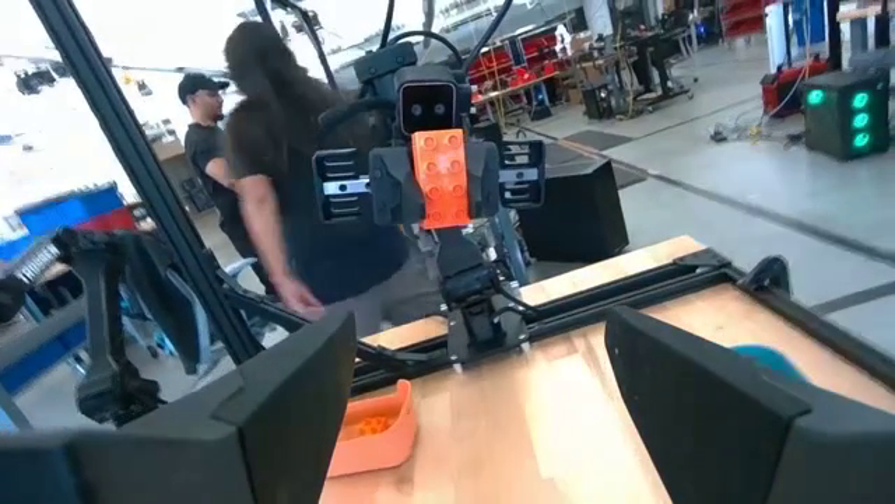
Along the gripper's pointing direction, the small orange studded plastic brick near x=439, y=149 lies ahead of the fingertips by 23 centimeters.
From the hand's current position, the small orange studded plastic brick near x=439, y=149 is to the left.
